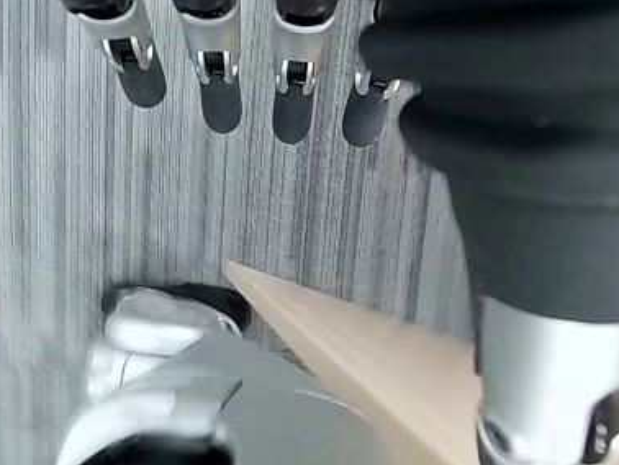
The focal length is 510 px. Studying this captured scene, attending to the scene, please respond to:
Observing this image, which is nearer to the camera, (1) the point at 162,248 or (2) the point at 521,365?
(2) the point at 521,365

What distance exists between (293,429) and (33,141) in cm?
53.9

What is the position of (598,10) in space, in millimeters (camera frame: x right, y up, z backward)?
(25, 19, -49)

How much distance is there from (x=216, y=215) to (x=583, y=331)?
593 millimetres

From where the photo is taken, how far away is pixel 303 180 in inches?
26.38

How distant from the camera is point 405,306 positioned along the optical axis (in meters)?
0.737

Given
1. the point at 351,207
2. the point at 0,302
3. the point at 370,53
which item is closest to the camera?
the point at 370,53

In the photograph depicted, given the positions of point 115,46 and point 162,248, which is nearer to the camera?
point 115,46

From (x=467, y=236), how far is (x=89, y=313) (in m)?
0.610

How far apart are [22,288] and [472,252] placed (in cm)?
62.1

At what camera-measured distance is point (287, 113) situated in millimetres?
184

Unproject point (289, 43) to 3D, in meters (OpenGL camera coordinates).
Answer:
(-0.007, 0.056, -0.157)

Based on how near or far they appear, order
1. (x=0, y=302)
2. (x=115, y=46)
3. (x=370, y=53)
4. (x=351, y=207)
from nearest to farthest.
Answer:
(x=370, y=53) → (x=115, y=46) → (x=0, y=302) → (x=351, y=207)

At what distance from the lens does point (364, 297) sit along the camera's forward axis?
0.715 metres

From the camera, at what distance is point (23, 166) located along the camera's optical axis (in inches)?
22.11

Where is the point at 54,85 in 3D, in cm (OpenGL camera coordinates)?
(-28.9, 16.7, -56.6)

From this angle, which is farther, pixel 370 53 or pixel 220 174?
pixel 220 174

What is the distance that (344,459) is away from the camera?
0.147 meters

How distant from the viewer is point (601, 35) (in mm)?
49

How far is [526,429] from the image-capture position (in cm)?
7.6

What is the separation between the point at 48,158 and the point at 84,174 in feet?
0.141

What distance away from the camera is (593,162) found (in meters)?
0.054

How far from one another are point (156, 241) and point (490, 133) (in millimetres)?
594
